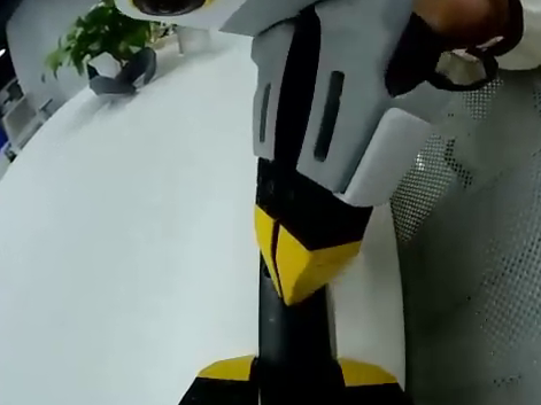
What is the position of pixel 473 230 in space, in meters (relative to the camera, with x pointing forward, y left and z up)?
(0.126, -0.141, -0.014)

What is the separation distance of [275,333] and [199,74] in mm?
478

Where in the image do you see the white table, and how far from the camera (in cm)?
[116,287], 15.5 cm

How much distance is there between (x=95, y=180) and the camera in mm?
247

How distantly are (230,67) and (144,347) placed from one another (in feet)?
1.55

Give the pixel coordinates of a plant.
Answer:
(105,37)

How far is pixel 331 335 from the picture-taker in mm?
108

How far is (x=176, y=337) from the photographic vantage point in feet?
0.42

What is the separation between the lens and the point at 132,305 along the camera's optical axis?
144 millimetres

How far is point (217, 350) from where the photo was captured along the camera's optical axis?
12.2cm

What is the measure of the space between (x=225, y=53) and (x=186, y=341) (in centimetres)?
60.5

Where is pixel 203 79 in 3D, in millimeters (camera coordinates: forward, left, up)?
(397, 127, 229)

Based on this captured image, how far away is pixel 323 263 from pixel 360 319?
65mm

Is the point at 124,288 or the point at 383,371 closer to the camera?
the point at 383,371

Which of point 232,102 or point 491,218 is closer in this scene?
point 491,218

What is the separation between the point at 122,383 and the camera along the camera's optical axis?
0.11m

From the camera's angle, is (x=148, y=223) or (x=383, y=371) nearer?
(x=383, y=371)

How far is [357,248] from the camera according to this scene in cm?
9.2

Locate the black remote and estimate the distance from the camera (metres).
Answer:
(291, 345), 0.104 metres

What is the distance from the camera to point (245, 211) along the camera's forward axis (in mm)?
186
